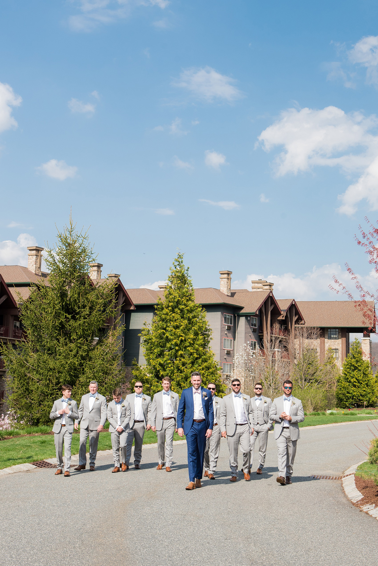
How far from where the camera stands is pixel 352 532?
750 centimetres

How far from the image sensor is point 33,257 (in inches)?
1740

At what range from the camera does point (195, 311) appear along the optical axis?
37969mm

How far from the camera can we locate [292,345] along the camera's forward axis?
51.7 metres

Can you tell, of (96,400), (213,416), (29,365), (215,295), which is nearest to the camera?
(213,416)

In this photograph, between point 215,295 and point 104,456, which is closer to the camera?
point 104,456

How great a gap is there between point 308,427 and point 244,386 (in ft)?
44.7

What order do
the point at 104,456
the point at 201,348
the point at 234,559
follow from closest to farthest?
the point at 234,559 → the point at 104,456 → the point at 201,348

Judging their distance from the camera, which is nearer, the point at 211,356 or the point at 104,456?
the point at 104,456

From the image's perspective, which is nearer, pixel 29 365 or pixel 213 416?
pixel 213 416

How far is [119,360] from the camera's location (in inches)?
987

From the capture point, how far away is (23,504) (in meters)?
9.01

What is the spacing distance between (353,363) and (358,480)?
44130 millimetres

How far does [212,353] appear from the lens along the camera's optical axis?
126 feet

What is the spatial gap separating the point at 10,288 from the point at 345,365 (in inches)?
1264

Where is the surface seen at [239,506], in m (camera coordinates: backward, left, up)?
(-8.98, -0.81, -3.58)

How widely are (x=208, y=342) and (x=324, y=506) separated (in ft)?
96.0

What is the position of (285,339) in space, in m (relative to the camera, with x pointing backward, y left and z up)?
(-54.38, -9.37, -5.44)

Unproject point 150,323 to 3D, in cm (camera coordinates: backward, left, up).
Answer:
(-4631, 315, -335)

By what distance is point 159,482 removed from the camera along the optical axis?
11.3 meters

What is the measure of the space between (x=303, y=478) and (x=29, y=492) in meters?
5.90

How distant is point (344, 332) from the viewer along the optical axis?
62719 mm

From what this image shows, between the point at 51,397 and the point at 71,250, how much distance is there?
6.27 meters
